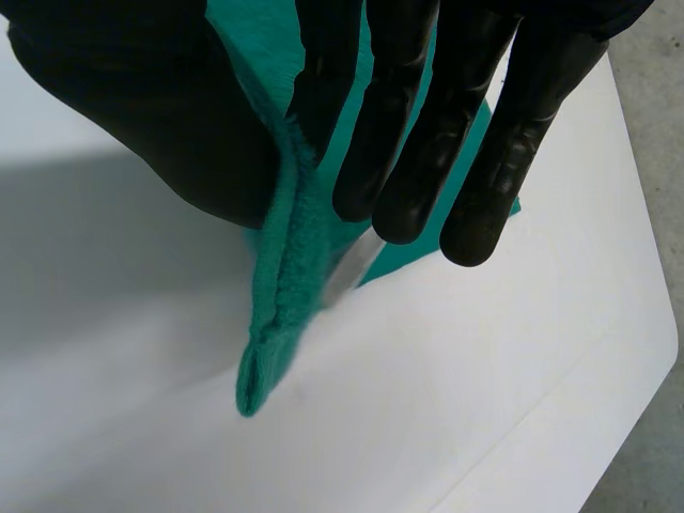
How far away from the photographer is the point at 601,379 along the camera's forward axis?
462 mm

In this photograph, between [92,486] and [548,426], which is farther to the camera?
[548,426]

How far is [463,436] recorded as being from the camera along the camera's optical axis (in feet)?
1.008

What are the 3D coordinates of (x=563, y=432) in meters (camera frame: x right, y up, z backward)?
(0.216, -0.172, -0.400)

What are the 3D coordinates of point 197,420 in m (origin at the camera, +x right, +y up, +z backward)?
(-0.067, -0.080, -0.199)

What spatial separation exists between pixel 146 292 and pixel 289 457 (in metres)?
0.115

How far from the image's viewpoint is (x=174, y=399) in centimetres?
19.5

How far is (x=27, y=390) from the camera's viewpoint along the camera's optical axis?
0.539 ft

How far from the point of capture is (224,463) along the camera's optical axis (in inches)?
8.06

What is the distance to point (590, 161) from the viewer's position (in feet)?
1.747

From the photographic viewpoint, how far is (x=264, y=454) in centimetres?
21.7

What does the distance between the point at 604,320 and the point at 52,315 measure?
1.738ft

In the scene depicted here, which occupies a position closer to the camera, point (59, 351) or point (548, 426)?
point (59, 351)

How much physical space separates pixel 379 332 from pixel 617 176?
1.658 feet

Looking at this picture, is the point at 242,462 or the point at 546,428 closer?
the point at 242,462

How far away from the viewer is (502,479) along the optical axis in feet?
1.091

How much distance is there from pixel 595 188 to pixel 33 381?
58.8cm

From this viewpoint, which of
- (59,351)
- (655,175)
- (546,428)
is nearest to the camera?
(59,351)

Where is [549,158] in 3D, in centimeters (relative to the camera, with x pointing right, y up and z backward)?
(23.0, 10.3, -45.5)

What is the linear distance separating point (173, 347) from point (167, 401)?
24 millimetres

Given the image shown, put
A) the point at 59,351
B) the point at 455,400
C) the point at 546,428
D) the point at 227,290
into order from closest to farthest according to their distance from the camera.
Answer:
the point at 59,351 < the point at 227,290 < the point at 455,400 < the point at 546,428

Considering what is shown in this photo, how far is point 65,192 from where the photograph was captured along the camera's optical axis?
181 mm

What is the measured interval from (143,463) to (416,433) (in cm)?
16.9
